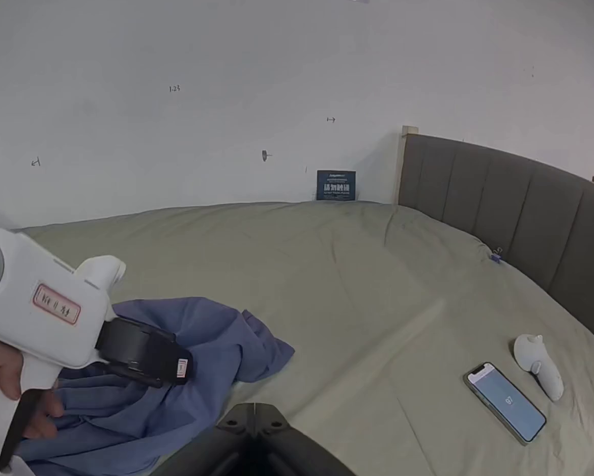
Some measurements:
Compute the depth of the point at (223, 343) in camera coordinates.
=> Approximately 30.2 cm.
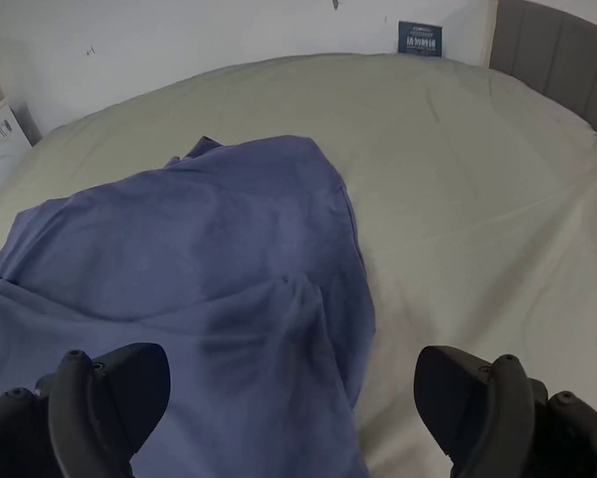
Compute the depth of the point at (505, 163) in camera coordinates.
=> Approximately 24.8 cm.
